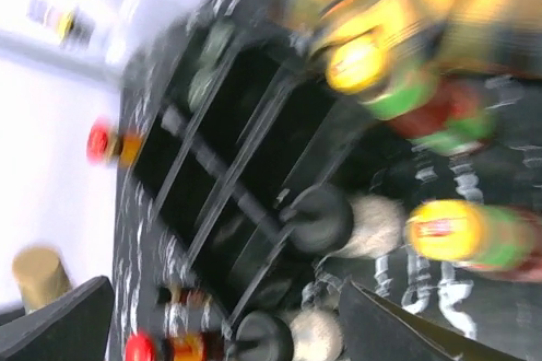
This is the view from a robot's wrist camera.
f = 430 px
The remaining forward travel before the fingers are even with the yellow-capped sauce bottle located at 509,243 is 7.5 cm.
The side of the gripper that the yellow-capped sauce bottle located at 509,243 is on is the right.
